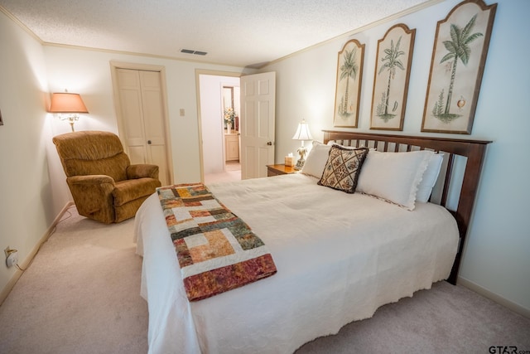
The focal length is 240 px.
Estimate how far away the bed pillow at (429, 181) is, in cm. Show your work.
Endpoints: (440, 153), (420, 202)
Actual size: about 42.0 cm
Apparent size = sqrt((440 - 420)^2 + (202 - 153)^2) = 53 px
Distance from the camera = focal length * actual size / apparent size = 240 * 42.0 / 53 = 190.2 cm
